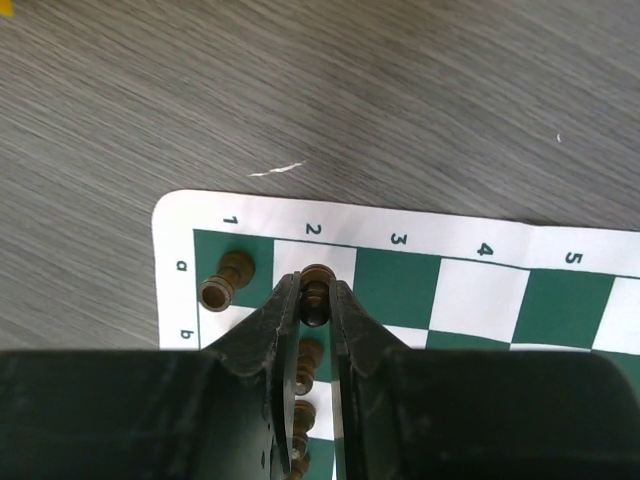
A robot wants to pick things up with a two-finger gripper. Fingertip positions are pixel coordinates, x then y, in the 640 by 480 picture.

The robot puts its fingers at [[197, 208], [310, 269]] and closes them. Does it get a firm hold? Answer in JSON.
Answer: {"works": false, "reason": "slips"}

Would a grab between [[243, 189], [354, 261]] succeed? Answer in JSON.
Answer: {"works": false, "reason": "misses"}

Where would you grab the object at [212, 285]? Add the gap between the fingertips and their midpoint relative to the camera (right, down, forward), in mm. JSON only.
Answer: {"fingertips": [[196, 271], [271, 272]], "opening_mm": 35, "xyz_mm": [-39, 14, 174]}

